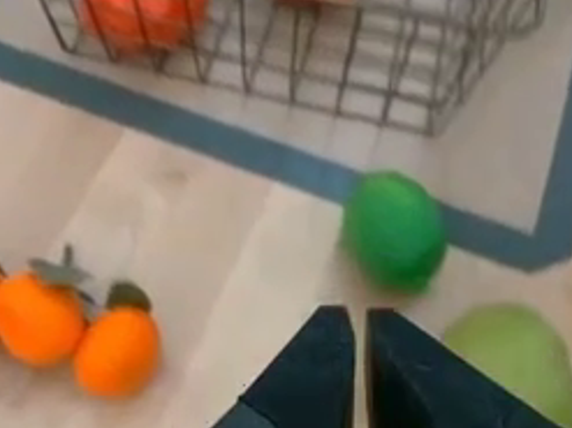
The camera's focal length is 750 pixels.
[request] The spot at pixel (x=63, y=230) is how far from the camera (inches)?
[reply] 16.1
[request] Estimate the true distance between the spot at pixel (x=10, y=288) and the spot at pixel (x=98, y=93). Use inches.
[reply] 6.3
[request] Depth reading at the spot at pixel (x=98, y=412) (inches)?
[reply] 14.2
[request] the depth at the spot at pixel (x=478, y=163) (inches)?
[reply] 17.8
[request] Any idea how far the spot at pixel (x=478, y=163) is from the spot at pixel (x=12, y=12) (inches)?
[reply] 12.2
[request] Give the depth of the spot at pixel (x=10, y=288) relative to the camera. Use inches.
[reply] 13.2
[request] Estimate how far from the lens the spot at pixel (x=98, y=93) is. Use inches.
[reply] 18.0
